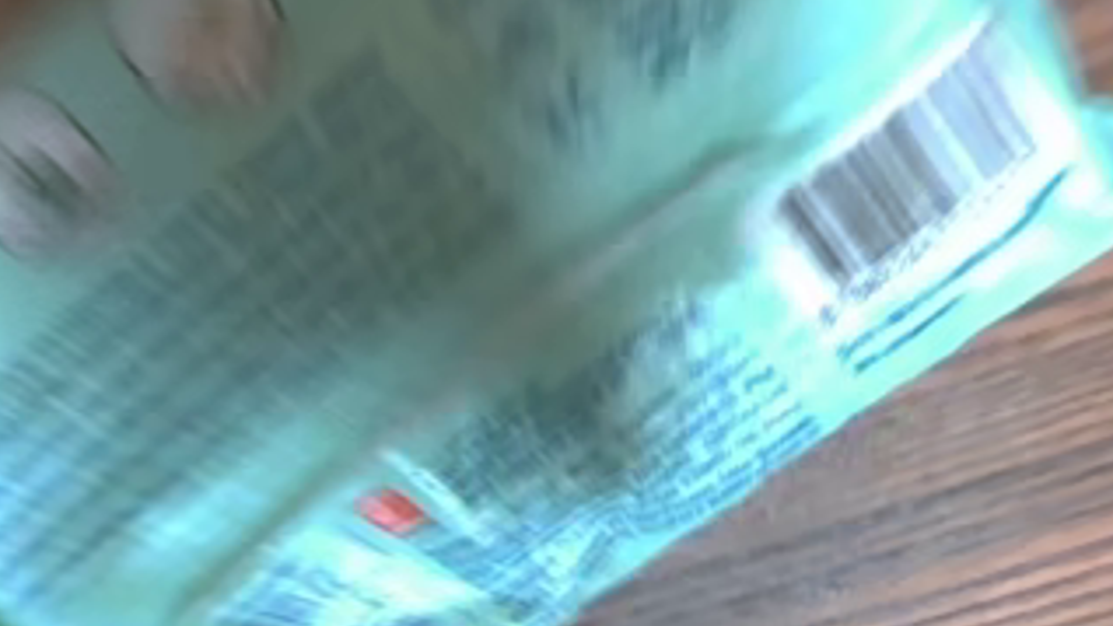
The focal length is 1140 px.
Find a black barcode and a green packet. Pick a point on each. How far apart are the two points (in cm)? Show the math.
Black barcode: pixel (950, 141), depth ≈ 10.2 cm
Green packet: pixel (537, 138), depth ≈ 10.4 cm
Offset in the image plane ≈ 3.7 cm
Depth offset = 10.4 - 10.2 = 0.2 cm
Distance = √(offset in the image plane² + depth offset²) = √(3.7² + 0.2²) = 3.7 cm
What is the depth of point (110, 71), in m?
0.105
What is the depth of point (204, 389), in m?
0.113
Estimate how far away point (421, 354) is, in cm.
11.1
